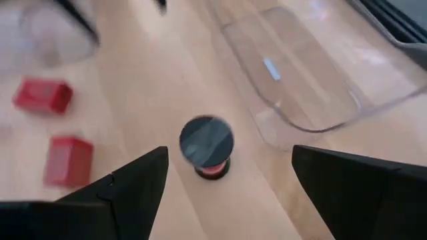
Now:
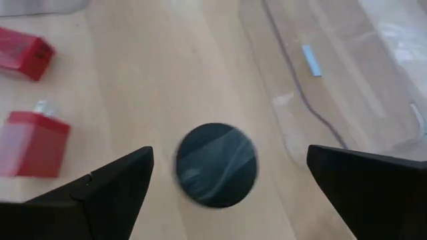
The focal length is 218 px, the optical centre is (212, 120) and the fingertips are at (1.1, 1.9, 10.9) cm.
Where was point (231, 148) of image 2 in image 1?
[214, 129]
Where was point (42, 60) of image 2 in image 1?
[64, 99]
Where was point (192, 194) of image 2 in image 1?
[193, 161]
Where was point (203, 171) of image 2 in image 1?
[198, 146]
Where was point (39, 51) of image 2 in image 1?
[62, 92]
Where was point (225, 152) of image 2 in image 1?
[210, 132]
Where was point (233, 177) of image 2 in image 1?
[218, 147]
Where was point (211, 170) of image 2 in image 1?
[203, 145]
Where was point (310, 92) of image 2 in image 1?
[273, 93]
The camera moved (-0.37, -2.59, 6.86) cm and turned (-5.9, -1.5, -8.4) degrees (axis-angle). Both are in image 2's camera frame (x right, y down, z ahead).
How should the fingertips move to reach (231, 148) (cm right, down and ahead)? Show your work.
Match in image 1: (214, 129)
Lens distortion: small
Corrected for the turn = (214, 129) rotated by (5.9, 1.5, 8.4) degrees = (220, 107)
Shift in y = 107 − 148 = -41 px
Pixels from centre = 107 − 120 = -13 px
Depth = (focal length × move down − pixels from centre × move ahead) ÷ shift = (218 × (-2.59) − (-13) × 6.86) ÷ (-41) = (-564.62 − (-89.18)) ÷ (-41) = -475.44 ÷ (-41) = 11.6 cm
Right of the camera = (x − centre x) × depth ÷ focal length = (231 − 212) × 11.6 ÷ 218 = 1.0 cm
Down from the camera = (y − centre y) × depth ÷ focal length = (148 − 120) × 11.6 ÷ 218 = 1.5 cm
Offset = (right, down, depth) − fingertips = (1.0, 1.5, 11.6) − (1.1, 1.9, 10.9) = (-0.1, -0.4, 0.7) cm
Between the fingers? maybe
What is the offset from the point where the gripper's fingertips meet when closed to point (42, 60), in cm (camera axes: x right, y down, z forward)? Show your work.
Match in image 1: (64, 99)
Lens distortion: small
Corrected for the turn = (64, 99) rotated by (5.9, 1.5, 8.4) degrees = (76, 55)
Shift in x = 76 − 42 = 34 px
Pixels from centre = 76 − 212 = -136 px
Depth = (focal length × move right − pixels from centre × move ahead) ÷ shift = (218 × (-0.37) − (-136) × 6.86) ÷ 34 = (-80.66 − (-932.96)) ÷ 34 = 852.3 ÷ 34 = 25.1 cm
Right of the camera ≈ -19.9 cm
Down from the camera ≈ -7.0 cm
Offset = (right, down, depth) − fingertips = (-19.9, -7.0, 25.1) − (1.1, 1.9, 10.9) = (-21.0, -8.9, 14.2) cm
Between the fingers? no
